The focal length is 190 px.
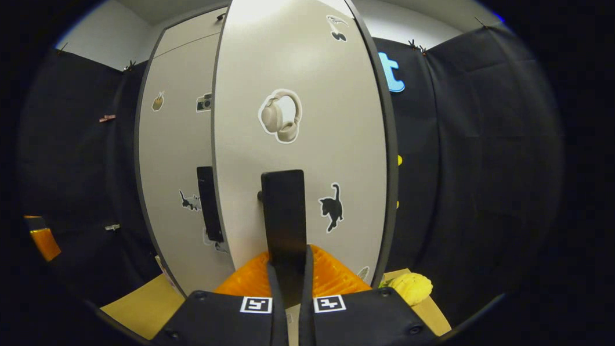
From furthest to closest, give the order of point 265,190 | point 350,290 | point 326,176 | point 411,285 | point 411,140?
1. point 411,140
2. point 411,285
3. point 326,176
4. point 265,190
5. point 350,290

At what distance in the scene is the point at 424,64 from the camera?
0.773 meters

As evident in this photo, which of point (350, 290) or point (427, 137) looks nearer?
point (350, 290)

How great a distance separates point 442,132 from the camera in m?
0.741

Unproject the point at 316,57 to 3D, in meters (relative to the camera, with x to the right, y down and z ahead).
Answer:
(0.013, -0.137, 0.161)

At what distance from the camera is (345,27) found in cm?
19.1

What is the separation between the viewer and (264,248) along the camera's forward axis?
13.2 cm

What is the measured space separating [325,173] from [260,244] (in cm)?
9.0

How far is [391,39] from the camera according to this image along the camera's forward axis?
0.771 m

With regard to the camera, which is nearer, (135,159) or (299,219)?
(299,219)

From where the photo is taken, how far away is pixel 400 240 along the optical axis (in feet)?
2.430

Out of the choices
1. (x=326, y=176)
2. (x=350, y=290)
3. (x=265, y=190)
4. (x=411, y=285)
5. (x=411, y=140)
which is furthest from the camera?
(x=411, y=140)

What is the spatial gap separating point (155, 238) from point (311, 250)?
34.2cm

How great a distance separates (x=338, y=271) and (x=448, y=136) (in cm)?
96.2

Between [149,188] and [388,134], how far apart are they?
0.404 metres

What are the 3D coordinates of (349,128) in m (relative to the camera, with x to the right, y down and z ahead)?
(0.046, -0.053, 0.190)

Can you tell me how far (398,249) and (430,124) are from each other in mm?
701

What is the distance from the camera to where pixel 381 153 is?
0.223 meters

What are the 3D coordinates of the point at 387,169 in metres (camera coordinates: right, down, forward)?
(0.105, -0.004, 0.230)

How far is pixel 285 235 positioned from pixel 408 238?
2.812 feet

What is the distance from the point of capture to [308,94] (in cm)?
15.7

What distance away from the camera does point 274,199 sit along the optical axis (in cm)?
11.3

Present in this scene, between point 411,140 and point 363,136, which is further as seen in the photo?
point 411,140
